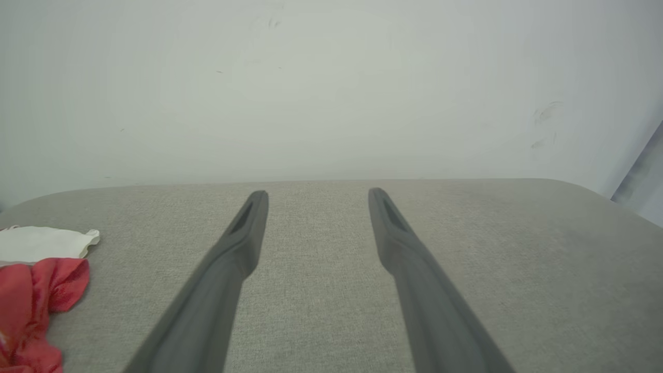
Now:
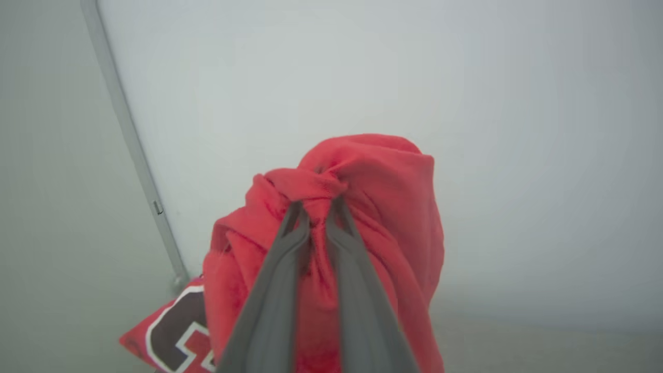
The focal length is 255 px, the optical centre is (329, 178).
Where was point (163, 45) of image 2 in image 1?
out of view
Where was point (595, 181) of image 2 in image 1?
[374, 55]
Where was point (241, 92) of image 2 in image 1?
out of view
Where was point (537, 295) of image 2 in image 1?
[352, 168]
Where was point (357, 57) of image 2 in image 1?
out of view
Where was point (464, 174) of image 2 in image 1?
[270, 51]
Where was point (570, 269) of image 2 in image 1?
[371, 140]
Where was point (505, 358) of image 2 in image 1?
[302, 189]
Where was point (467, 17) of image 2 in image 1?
out of view
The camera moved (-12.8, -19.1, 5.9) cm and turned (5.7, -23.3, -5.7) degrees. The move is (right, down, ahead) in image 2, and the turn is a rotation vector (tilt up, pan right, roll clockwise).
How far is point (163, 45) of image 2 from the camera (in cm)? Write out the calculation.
Match in image 1: out of view, so can't triangulate
Depth ≈ 50.3 cm
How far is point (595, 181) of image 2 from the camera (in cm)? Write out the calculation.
Match in image 1: (374, 55)
Lens distortion: too large to triangulate
Depth ≈ 40.9 cm
